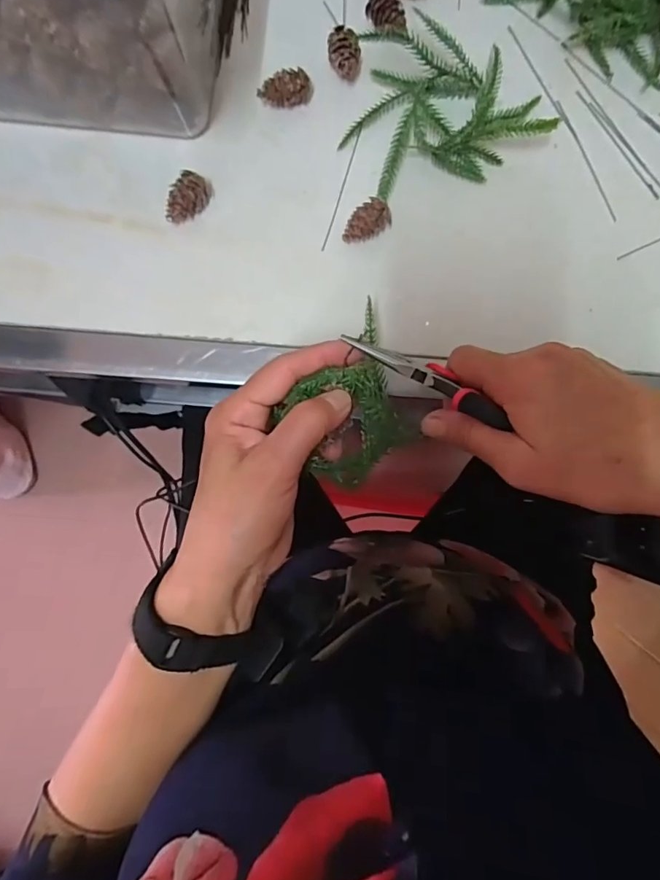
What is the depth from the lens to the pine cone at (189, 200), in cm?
34.3
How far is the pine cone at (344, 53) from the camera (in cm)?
35.8
